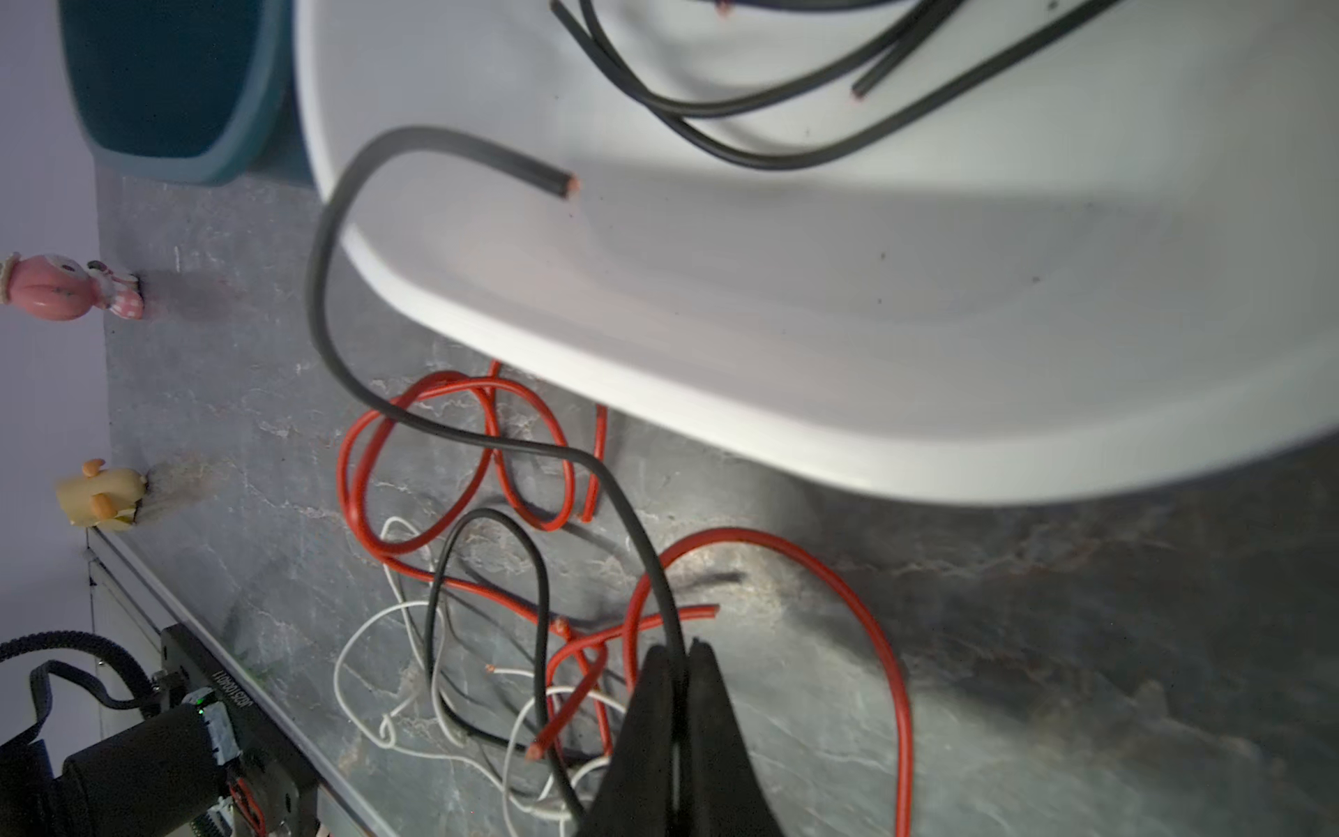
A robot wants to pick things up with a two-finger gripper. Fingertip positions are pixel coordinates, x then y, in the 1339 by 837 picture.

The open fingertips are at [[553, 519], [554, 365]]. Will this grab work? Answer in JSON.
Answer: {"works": false, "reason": "blocked"}

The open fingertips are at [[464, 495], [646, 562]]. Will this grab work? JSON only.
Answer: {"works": false, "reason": "misses"}

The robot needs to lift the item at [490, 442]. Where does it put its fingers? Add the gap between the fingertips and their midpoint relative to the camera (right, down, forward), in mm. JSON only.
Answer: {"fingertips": [[547, 489], [556, 399]], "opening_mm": 27, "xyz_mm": [-38, 12, 144]}

